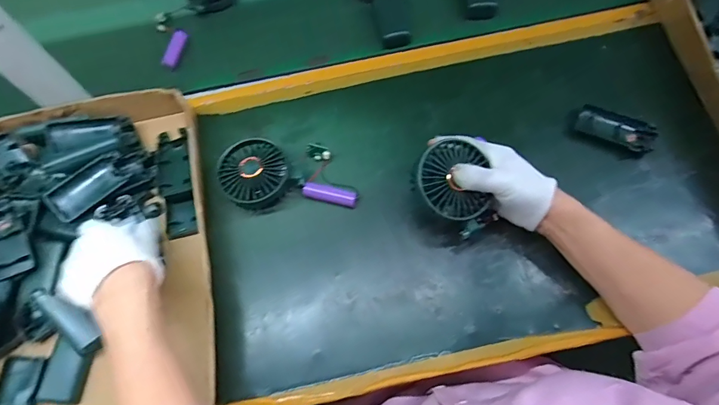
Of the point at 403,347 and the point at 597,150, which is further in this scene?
the point at 597,150

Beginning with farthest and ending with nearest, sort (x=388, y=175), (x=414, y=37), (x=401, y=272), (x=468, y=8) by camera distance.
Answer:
(x=414, y=37) → (x=468, y=8) → (x=388, y=175) → (x=401, y=272)

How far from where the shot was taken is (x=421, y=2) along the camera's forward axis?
663mm

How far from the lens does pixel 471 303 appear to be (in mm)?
453

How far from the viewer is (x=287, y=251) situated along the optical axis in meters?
0.497

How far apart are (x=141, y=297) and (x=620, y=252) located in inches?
17.96

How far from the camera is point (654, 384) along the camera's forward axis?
0.403 m

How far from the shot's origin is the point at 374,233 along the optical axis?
500 millimetres

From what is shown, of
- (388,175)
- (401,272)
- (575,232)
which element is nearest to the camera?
(575,232)

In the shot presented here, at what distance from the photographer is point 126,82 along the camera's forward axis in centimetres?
62.1

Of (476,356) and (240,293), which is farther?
(240,293)

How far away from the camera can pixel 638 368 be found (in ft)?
1.342

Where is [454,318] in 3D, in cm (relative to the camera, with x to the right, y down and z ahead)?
(10.5, 12.8, 45.0)

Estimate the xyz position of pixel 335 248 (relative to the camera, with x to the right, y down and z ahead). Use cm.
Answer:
(-2.9, 5.5, 49.4)

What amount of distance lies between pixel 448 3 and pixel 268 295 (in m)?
0.515

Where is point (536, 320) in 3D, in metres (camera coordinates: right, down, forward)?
(0.192, 0.128, 0.442)

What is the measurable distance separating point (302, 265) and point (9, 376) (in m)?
0.335

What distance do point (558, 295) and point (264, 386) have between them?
334 millimetres

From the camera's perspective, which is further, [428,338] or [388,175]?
[388,175]

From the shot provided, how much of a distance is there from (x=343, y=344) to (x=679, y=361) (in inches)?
12.72

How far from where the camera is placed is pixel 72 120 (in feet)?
1.695

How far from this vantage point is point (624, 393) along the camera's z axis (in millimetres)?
311

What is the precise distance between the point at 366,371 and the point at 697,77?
0.551m
